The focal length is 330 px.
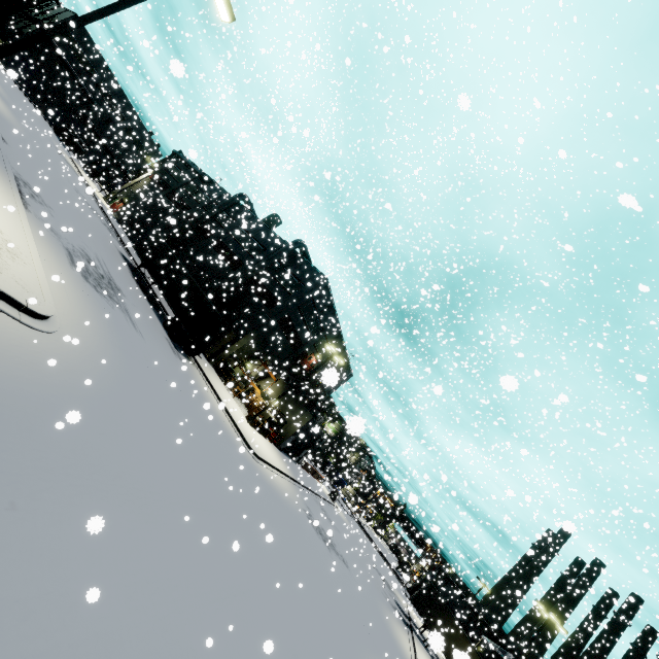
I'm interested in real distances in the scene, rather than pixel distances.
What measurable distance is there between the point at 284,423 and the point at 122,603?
3138cm

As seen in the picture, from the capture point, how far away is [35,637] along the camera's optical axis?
395 cm

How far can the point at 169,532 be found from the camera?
7.80 meters

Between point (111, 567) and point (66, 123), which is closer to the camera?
point (111, 567)

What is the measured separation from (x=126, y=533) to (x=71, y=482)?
4.82 ft

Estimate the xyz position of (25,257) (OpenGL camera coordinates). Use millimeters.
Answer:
(-9617, 2262, -10414)

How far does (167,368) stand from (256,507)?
866 centimetres

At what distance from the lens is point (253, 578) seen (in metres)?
10.1

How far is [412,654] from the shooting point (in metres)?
24.7

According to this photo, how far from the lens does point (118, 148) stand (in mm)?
71188

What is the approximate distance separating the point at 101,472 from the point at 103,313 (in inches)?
385

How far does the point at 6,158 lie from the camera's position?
16531 millimetres

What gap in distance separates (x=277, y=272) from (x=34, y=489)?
3359 centimetres

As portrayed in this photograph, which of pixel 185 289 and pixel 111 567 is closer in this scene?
pixel 111 567

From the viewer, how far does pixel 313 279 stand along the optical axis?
117 ft

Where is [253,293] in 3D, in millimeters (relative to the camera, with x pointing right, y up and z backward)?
(-8326, 3908, -36250)

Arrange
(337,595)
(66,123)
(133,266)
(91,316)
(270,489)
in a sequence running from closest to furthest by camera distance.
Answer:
1. (91,316)
2. (337,595)
3. (270,489)
4. (133,266)
5. (66,123)

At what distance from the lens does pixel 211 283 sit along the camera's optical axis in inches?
1507

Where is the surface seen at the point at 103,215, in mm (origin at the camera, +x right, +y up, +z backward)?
(-27438, 13812, -40000)

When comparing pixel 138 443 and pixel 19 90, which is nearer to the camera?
pixel 138 443

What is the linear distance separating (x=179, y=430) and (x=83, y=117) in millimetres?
79824

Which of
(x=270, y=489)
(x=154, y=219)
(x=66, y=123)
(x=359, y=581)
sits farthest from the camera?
(x=66, y=123)

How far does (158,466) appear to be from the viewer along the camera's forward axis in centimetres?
951
